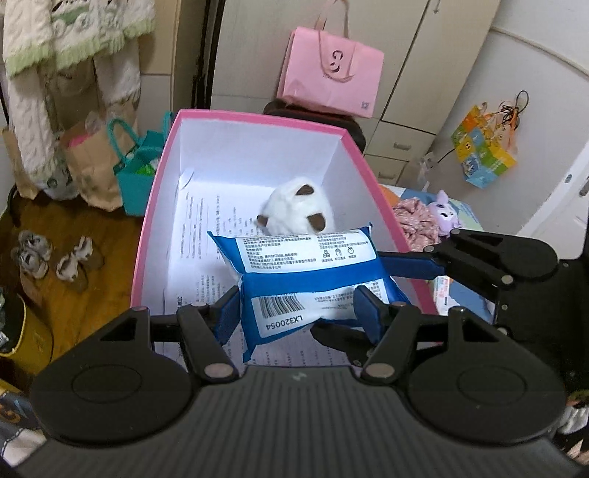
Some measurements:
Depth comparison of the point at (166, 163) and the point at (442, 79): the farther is the point at (442, 79).
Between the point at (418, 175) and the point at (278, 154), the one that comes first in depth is the point at (278, 154).
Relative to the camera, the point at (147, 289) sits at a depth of 16 cm.
